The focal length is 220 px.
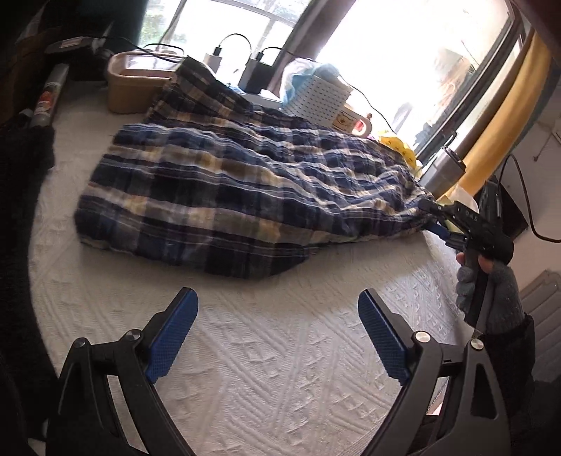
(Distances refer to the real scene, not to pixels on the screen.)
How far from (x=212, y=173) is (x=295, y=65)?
343 millimetres

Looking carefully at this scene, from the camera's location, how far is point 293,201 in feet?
0.554

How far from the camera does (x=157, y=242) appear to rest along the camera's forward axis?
12.8 centimetres

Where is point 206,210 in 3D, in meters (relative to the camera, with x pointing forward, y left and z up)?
(0.144, 0.050, 0.016)

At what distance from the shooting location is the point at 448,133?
2.252 feet

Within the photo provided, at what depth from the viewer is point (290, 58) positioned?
0.370 m

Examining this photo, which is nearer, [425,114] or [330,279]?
[330,279]

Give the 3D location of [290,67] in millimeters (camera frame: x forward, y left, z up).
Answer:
(339, -26, 334)

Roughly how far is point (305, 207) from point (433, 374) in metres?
0.146

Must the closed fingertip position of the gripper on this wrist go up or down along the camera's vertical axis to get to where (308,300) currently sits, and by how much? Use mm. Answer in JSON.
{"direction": "down", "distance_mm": 23}

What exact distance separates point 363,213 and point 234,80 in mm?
354

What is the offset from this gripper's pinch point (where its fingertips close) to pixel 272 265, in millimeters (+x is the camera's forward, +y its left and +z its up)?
(38, 4, 9)

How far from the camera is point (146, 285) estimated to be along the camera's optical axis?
0.409ft

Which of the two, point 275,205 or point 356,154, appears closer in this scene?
point 275,205

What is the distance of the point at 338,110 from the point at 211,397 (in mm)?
469

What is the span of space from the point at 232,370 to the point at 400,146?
625 mm

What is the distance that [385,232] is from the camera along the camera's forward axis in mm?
245

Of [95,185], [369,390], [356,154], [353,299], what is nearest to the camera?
[95,185]

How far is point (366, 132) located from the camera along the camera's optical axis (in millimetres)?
467

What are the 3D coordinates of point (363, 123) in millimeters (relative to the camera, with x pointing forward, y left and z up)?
(454, -212, 272)

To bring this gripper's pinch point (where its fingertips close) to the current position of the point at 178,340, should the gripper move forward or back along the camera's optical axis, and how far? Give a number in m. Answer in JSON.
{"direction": "back", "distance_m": 0.047}

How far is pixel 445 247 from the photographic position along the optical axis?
39.5 centimetres

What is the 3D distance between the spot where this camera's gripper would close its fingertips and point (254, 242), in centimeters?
4.1

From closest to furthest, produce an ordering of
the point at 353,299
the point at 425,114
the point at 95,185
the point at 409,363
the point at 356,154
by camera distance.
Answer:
the point at 409,363 < the point at 95,185 < the point at 353,299 < the point at 356,154 < the point at 425,114

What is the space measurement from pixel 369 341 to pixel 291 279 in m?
0.101

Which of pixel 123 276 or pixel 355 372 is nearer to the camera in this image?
pixel 123 276

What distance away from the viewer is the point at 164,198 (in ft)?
0.447
